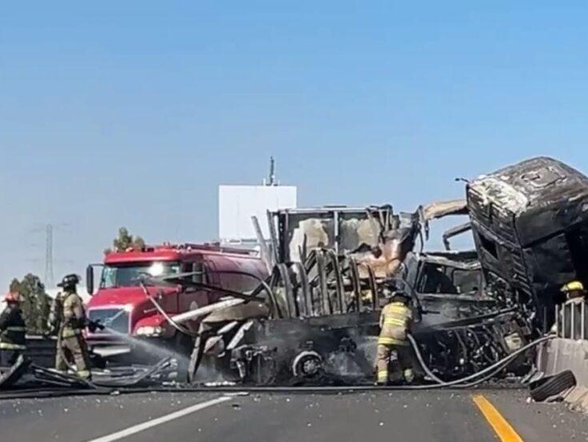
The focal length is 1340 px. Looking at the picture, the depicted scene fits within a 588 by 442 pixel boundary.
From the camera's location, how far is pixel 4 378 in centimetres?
1858

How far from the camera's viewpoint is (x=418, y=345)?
20.8m

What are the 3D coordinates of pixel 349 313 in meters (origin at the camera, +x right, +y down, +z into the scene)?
(0.86, 1.42, 20.78)

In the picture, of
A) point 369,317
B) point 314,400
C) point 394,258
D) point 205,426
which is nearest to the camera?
point 205,426

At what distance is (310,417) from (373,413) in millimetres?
961

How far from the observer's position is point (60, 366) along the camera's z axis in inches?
822

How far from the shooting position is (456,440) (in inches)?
470

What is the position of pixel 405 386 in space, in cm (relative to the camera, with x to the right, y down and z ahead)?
(164, 243, 1969)

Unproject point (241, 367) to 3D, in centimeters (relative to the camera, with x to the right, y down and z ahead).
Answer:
(-79, 221, 2029)

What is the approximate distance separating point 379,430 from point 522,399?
5.12m

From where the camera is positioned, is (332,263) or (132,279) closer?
(332,263)

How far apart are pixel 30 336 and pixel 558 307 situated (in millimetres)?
13590

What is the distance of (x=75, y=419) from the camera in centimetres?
1418

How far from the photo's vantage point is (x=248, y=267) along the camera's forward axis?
3029cm

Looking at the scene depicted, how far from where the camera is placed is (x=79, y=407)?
16.1 meters

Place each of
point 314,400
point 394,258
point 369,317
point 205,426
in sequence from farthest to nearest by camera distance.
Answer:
point 394,258, point 369,317, point 314,400, point 205,426

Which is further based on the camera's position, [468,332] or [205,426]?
[468,332]

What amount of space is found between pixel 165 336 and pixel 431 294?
5.23 meters

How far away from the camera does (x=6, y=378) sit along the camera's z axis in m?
18.5

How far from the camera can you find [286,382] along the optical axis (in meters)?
20.1

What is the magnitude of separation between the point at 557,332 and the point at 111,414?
844cm

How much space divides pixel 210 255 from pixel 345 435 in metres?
16.7

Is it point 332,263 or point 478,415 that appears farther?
point 332,263
